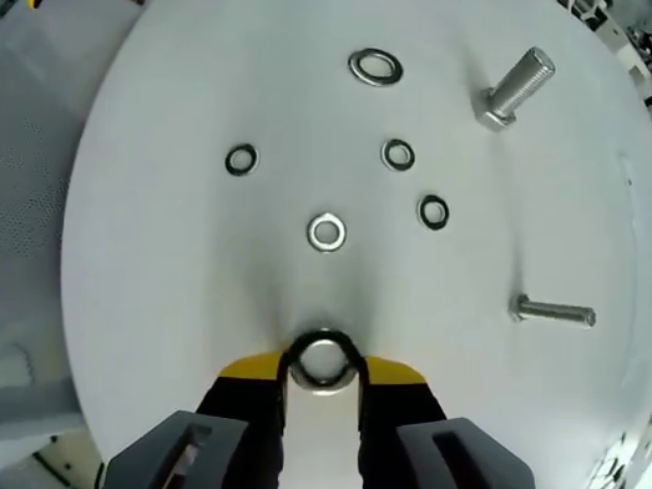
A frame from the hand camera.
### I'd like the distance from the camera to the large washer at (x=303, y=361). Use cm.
11.8 centimetres

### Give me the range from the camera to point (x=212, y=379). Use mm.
115 millimetres

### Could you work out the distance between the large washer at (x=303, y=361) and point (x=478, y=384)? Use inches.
4.0 inches

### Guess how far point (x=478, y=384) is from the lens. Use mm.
119 millimetres

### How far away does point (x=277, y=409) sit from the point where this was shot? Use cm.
6.4 centimetres

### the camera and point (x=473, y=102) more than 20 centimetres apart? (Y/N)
N

